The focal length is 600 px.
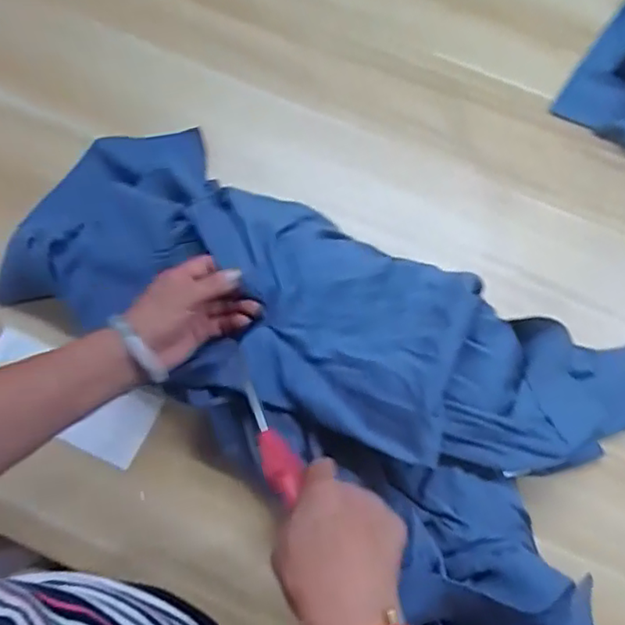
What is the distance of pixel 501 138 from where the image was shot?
682 millimetres

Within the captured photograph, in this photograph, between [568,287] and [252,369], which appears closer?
[252,369]

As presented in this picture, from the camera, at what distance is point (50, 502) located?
24.36 inches

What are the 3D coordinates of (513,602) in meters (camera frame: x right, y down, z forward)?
(0.165, 0.235, 0.485)

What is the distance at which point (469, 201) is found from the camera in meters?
0.669

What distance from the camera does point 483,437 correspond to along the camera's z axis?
1.758 ft

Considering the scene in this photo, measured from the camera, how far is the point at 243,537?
609mm

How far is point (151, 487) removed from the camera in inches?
24.63

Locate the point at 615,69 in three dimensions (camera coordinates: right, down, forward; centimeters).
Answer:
(38.2, -30.8, 70.0)

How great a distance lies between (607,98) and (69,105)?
65.5 cm

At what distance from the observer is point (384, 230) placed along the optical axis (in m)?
0.674

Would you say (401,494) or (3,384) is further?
(401,494)

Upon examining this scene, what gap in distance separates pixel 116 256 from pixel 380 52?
0.409 metres

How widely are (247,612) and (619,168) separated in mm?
628

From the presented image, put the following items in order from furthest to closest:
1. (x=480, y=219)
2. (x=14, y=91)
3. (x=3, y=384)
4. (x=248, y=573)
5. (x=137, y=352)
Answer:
(x=14, y=91), (x=480, y=219), (x=248, y=573), (x=137, y=352), (x=3, y=384)

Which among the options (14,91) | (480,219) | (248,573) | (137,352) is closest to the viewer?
(137,352)

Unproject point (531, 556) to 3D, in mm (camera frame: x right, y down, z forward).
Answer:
(191, 210, 512)

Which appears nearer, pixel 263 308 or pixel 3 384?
pixel 3 384

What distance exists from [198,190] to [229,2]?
0.279 meters

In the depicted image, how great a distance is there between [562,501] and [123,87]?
0.672 m

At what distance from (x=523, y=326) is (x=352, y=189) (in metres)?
0.250

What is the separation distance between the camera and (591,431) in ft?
1.862

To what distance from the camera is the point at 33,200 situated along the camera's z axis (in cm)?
68.2
